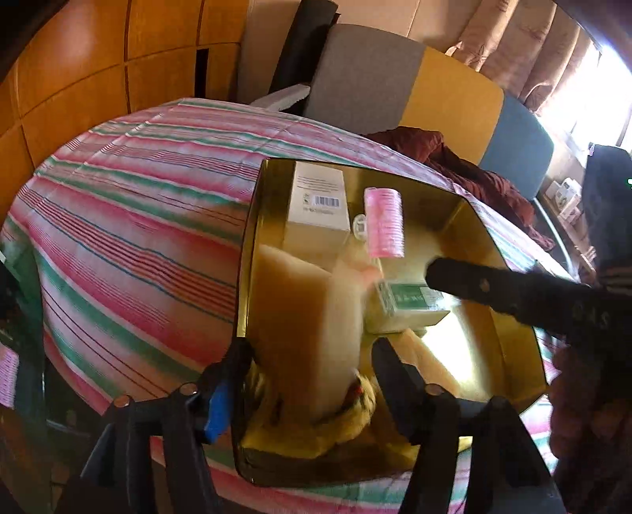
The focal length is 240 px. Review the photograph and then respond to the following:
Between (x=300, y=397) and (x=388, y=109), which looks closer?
(x=300, y=397)

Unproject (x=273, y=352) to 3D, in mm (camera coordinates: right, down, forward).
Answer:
(-18, 37, 113)

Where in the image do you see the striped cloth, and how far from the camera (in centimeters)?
(138, 237), 20.7 centimeters

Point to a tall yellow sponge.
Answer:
(300, 316)

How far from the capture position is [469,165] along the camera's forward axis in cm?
50.4

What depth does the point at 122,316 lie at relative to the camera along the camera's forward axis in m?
0.158

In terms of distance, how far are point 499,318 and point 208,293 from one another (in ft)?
1.012

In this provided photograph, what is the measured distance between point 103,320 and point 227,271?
12.6 centimetres

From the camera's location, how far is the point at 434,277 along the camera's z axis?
12.2cm

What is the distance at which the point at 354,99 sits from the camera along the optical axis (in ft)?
2.462

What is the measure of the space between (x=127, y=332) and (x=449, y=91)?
3.646 ft

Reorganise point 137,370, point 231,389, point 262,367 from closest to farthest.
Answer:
point 231,389
point 262,367
point 137,370

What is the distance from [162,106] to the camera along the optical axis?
1.424 ft

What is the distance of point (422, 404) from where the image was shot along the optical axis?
7.0cm

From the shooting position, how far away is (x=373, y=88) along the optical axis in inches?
27.56

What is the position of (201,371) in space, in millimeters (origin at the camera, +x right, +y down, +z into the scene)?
(-78, 68, 152)

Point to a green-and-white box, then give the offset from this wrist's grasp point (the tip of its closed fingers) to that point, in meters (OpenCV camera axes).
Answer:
(410, 304), offset (0.076, -0.014, 0.041)

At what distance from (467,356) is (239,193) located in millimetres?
309

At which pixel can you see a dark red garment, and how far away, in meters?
(454, 157), 0.511 meters

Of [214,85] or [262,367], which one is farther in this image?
[214,85]

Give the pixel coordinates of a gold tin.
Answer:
(516, 356)

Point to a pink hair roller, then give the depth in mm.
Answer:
[383, 223], 205 mm

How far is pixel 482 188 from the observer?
48.7 cm
